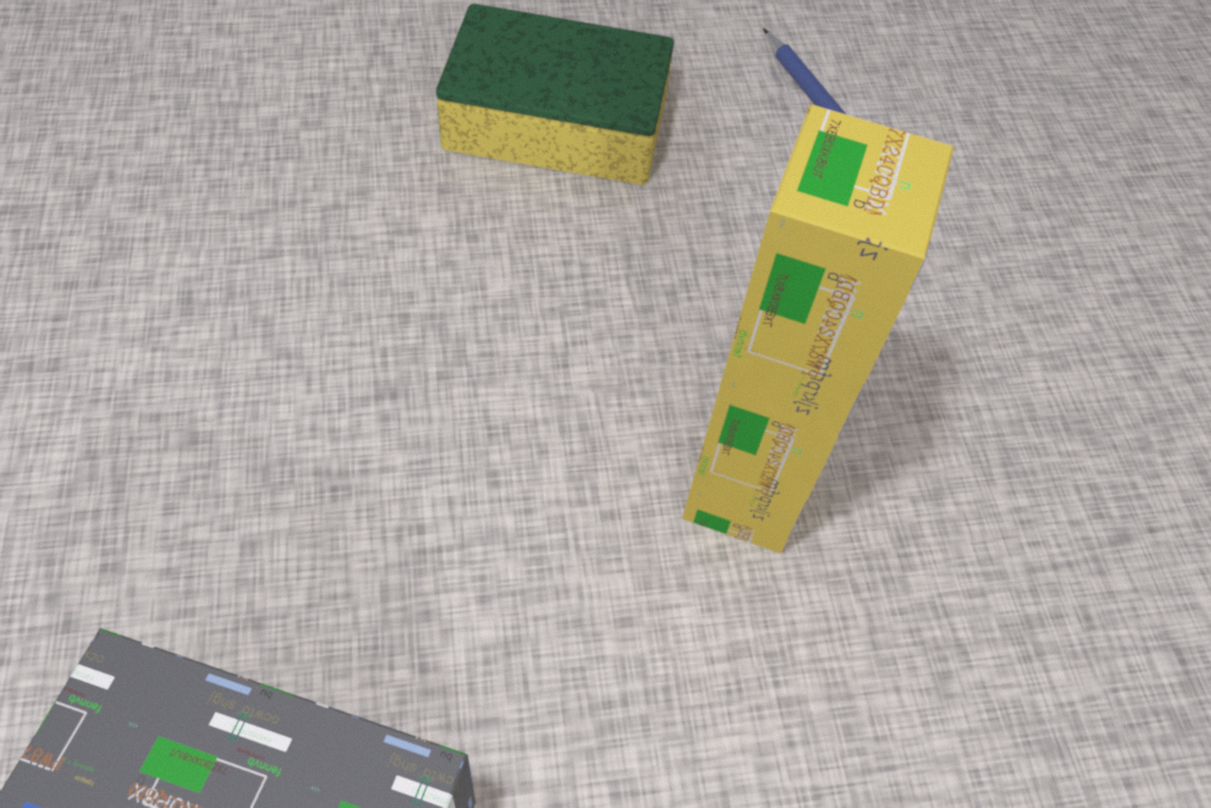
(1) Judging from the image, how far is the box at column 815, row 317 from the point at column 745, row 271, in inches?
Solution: Best guess: 8.4 inches.
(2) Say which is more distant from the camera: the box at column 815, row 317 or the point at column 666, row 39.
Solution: It would be the point at column 666, row 39.
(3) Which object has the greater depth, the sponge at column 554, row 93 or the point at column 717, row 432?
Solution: The farther one is the sponge at column 554, row 93.
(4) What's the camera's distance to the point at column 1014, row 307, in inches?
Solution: 20.8 inches or so.
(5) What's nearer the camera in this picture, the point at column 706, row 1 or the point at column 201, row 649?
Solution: That's the point at column 201, row 649.
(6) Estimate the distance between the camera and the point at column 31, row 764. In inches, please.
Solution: The depth is 12.5 inches.
